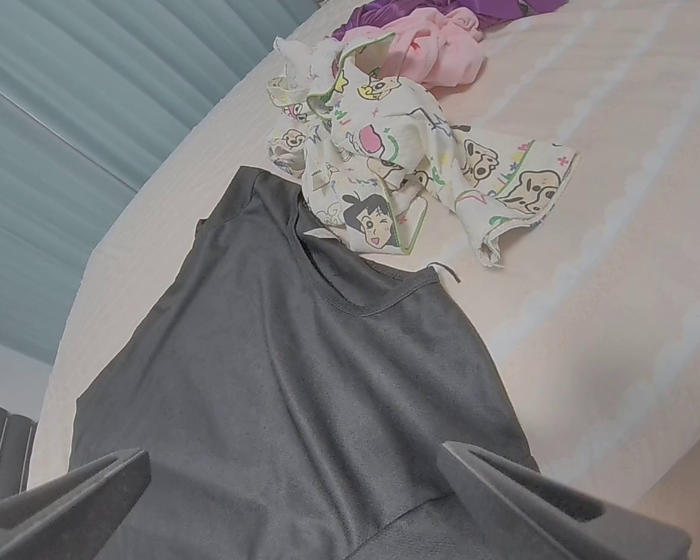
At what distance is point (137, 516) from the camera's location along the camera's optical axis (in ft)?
0.73

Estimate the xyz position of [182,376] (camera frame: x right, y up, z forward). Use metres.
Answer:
(-0.183, -0.108, 0.307)

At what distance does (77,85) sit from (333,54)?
154.7 centimetres

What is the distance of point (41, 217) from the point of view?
1.21 meters

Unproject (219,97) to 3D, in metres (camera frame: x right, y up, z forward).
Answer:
(-0.611, 0.922, 1.355)

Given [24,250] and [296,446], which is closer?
[296,446]

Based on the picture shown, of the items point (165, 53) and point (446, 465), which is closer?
point (446, 465)

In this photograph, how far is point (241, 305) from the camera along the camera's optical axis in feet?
1.05

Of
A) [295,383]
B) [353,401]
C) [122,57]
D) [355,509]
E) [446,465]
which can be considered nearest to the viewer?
[446,465]

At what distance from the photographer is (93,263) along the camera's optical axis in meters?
0.98

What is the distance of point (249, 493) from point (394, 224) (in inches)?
8.90

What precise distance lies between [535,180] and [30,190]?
2.04 m

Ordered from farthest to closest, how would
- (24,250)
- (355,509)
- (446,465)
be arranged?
(24,250), (355,509), (446,465)

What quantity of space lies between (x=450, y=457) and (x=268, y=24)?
1.79 m

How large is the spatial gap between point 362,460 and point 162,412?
249mm

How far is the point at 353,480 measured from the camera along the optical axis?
17.0 cm

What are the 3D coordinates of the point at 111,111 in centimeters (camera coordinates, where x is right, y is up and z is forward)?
(-109.4, 83.7, 113.0)

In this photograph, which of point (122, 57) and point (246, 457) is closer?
point (246, 457)

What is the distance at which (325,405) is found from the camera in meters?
0.20

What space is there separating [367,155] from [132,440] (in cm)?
39.7

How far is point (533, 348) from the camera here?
0.17m

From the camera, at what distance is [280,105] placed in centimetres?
36.1

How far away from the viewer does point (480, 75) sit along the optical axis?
0.32m
